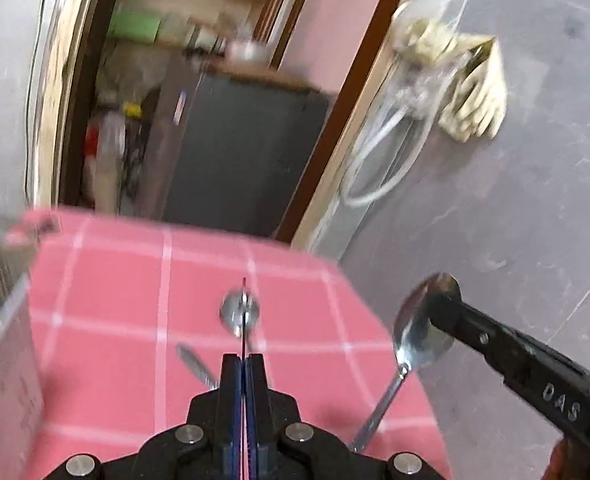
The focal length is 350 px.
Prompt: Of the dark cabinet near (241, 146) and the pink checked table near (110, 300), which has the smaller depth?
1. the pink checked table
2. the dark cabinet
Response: 1

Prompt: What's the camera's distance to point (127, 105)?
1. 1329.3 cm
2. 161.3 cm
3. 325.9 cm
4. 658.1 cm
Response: 2

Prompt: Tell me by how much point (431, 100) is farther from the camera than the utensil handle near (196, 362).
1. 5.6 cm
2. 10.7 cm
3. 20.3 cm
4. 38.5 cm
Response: 4

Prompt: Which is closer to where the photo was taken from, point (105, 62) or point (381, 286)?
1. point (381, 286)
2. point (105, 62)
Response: 1

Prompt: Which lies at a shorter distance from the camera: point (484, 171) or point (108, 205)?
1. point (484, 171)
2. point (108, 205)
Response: 1

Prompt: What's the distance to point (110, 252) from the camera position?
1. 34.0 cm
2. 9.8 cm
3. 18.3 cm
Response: 1

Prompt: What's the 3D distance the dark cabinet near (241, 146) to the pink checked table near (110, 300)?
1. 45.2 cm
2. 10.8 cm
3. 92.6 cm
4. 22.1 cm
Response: 3

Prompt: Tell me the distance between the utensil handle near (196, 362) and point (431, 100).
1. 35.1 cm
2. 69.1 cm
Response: 2

